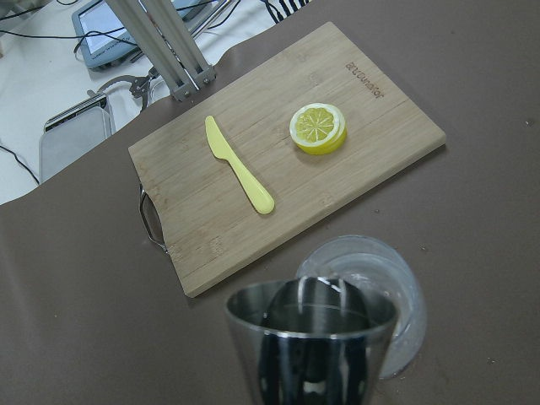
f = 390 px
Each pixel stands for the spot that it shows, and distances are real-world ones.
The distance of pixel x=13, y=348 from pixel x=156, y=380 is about 20.9 cm.
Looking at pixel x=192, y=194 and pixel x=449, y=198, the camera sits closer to pixel x=449, y=198.
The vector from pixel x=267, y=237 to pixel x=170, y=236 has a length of 12.2 cm.
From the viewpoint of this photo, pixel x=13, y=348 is 48.3 cm away.
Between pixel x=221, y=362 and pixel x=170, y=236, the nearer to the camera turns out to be pixel x=221, y=362.
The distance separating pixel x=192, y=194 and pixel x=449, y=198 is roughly 28.9 cm.
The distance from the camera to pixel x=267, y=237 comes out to 42.7 cm.
